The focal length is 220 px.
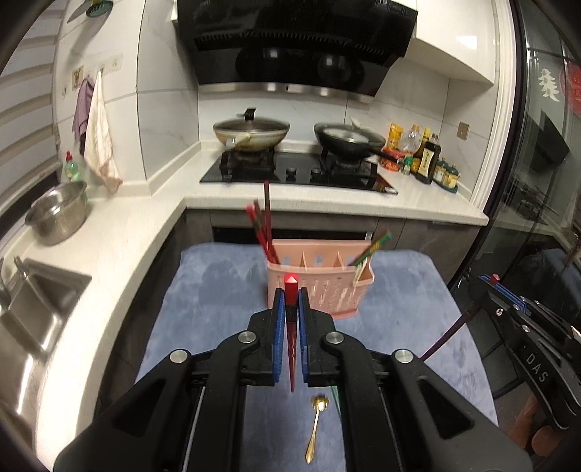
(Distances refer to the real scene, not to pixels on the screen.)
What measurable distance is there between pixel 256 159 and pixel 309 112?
436 mm

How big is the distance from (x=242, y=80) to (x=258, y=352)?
3.738 ft

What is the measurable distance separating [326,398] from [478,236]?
44.43 inches

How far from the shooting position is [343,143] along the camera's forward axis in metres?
0.806

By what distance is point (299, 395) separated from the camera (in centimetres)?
29.3

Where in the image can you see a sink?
(33, 312)

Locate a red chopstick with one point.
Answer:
[291, 349]

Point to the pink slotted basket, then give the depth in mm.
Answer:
(327,296), 374 mm

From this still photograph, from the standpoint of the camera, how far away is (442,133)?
1071 millimetres

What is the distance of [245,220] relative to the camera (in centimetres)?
74.7

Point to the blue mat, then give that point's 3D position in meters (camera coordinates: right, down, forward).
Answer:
[218, 291], at (-0.156, 0.119, 0.454)

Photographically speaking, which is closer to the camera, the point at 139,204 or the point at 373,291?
the point at 373,291

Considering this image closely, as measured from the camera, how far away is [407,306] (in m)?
0.447

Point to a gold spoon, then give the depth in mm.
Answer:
(316, 425), 249 mm

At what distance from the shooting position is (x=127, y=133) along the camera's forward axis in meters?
0.521

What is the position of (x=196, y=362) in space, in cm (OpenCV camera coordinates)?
(-3.3, 4.4, 6.4)

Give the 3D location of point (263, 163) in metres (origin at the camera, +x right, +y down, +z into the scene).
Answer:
(-0.116, -0.307, 0.906)

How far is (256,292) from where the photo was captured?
1.516 feet

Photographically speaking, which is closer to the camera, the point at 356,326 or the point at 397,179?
the point at 356,326

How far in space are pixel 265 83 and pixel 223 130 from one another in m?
0.377

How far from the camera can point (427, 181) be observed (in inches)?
38.61

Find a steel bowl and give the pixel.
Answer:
[58, 214]

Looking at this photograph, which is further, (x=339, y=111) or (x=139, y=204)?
(x=339, y=111)
